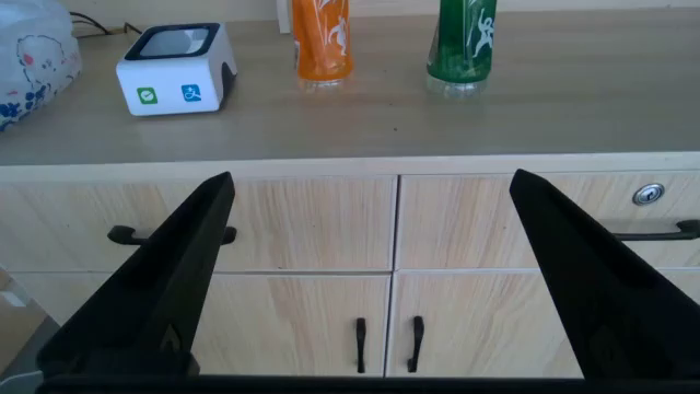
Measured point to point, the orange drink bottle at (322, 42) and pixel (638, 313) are 30 cm apart.
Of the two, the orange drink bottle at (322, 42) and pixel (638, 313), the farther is the orange drink bottle at (322, 42).
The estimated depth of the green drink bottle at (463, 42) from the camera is 31 cm.
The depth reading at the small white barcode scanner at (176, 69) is 29 cm.
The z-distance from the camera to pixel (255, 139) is 29 cm.
